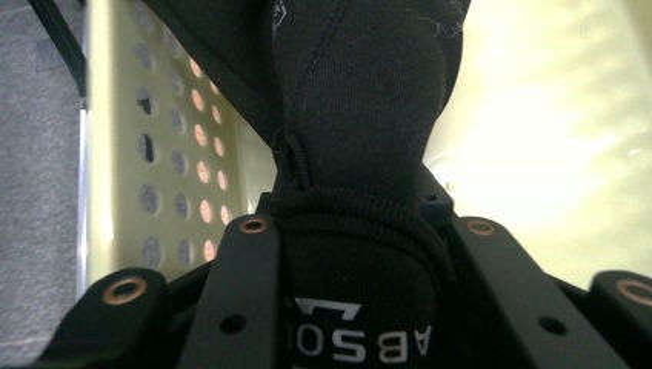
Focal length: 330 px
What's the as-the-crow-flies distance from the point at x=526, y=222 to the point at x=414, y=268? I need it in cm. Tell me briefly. As the crow flies, the point at x=526, y=222 to the point at x=414, y=268 is 9 centimetres.
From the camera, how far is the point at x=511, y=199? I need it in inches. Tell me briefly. The estimated depth of the point at x=511, y=199 from the camera is 5 inches.
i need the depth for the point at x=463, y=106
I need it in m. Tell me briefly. The distance between the lens and the point at x=463, y=106 is 0.15 metres.
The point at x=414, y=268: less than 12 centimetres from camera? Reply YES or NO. YES.
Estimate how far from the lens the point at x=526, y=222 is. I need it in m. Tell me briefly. The point at x=526, y=222 is at a depth of 0.14 metres.
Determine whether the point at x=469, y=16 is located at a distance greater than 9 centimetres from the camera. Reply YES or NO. YES.
